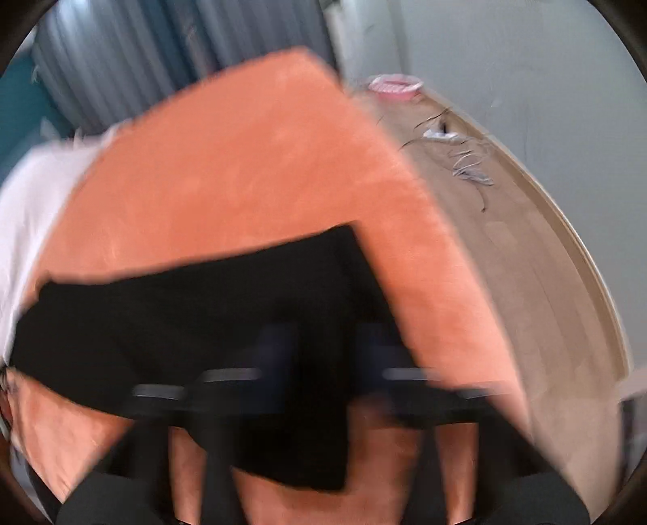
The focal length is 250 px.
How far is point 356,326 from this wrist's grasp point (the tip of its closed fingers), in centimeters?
2.9

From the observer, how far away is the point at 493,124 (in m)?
0.820

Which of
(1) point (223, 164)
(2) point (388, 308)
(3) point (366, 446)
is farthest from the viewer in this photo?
(1) point (223, 164)

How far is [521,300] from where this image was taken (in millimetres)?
579

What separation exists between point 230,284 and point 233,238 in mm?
54

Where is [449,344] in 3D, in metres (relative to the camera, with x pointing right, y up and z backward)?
(0.077, -0.050, -0.134)

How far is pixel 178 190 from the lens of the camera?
31.1cm

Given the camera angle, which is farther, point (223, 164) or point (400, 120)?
point (400, 120)

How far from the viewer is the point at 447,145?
3.373 ft

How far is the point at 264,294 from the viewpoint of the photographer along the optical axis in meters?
0.175

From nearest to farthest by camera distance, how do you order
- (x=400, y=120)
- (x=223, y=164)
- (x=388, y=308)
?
(x=388, y=308), (x=223, y=164), (x=400, y=120)

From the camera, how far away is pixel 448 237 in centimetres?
17.8

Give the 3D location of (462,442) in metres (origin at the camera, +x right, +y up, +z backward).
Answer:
(0.077, -0.100, -0.095)

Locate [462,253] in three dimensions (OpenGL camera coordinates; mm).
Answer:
(107, 7, -170)

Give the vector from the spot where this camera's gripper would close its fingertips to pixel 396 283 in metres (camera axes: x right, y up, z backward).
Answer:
(0.049, 0.022, -0.036)

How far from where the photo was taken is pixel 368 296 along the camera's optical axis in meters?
0.161

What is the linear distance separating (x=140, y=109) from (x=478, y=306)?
7.455ft

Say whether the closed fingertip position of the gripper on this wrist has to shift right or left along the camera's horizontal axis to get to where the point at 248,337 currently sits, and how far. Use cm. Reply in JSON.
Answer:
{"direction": "left", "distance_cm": 5.2}

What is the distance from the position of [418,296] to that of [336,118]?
297 millimetres

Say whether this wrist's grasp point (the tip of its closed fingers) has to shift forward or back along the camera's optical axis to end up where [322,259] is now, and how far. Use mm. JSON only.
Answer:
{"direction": "forward", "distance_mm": 54}

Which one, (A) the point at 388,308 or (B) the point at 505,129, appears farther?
(B) the point at 505,129

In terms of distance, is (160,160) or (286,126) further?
(160,160)

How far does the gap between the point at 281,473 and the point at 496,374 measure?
142mm

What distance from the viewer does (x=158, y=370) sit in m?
0.154

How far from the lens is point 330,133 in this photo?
0.303m

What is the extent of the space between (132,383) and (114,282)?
0.146 metres

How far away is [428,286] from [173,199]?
1.097 ft
